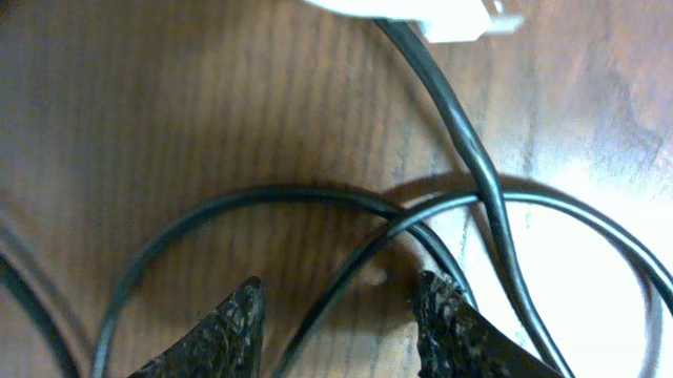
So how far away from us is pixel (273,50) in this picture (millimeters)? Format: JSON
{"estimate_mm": 90}
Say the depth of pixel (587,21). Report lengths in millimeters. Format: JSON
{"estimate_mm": 83}
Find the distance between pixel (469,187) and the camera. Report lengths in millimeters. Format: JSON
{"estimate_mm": 92}
